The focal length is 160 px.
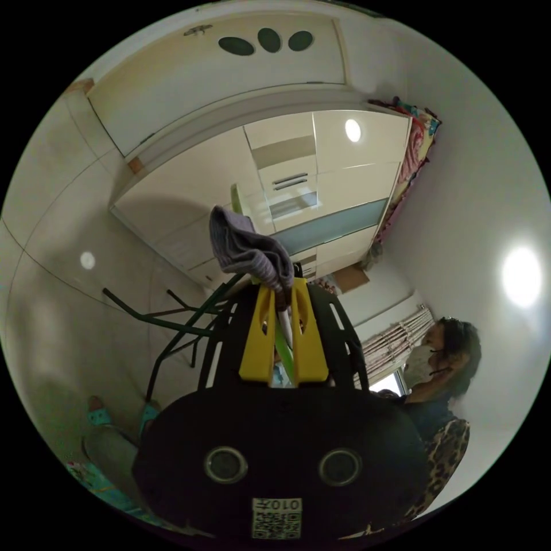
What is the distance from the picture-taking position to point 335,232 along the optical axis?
2127 mm

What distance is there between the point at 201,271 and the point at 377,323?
3252 millimetres

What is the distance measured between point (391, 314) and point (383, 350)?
762 millimetres

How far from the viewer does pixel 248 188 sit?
1091mm

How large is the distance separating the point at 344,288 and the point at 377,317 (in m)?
0.943

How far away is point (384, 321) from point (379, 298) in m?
0.520

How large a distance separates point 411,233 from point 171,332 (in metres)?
3.668

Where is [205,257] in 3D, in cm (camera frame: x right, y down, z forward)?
(-74.8, -23.3, 153.6)

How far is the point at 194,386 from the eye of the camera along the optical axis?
3.824 ft

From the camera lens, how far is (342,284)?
3.346m

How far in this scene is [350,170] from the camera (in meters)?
1.206

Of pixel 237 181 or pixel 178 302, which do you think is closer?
pixel 237 181

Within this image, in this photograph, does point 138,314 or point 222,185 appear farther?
point 222,185

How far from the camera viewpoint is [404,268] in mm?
2824

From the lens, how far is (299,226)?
180.5cm

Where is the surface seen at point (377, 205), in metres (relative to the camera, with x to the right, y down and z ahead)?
(1.359, -1.017, 1.820)

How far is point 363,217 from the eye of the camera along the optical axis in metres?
1.992

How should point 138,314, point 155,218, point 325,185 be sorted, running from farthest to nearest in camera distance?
1. point 325,185
2. point 155,218
3. point 138,314

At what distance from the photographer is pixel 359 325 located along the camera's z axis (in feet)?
9.823

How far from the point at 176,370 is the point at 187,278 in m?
1.049

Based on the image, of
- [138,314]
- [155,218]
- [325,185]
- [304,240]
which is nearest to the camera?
[138,314]

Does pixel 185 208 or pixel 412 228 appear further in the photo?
pixel 412 228

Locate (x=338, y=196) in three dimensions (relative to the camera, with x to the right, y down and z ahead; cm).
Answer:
(63.9, -88.6, 150.6)
